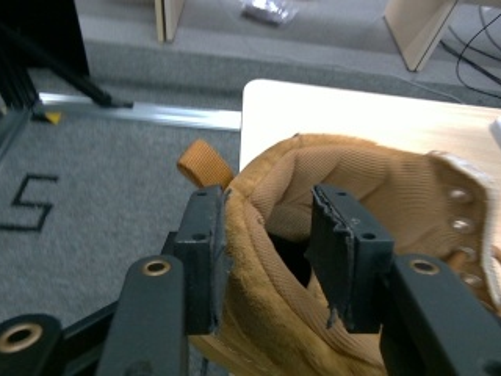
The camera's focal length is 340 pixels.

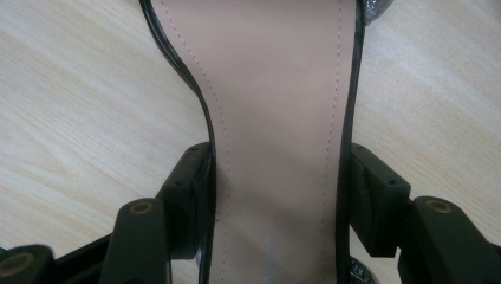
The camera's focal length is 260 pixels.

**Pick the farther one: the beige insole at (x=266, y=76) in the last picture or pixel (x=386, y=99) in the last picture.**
pixel (x=386, y=99) in the last picture

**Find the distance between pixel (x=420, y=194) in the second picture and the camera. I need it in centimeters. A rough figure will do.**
13 cm

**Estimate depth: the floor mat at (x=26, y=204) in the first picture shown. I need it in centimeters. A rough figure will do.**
93 cm

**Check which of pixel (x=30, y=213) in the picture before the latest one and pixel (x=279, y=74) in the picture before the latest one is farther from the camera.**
pixel (x=279, y=74) in the picture before the latest one

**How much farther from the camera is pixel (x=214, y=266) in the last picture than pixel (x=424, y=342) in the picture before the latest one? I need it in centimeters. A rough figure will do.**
3 cm

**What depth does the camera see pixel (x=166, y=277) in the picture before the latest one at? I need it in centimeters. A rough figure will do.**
6 cm

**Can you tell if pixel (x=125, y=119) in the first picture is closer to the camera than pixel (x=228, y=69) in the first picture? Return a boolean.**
true

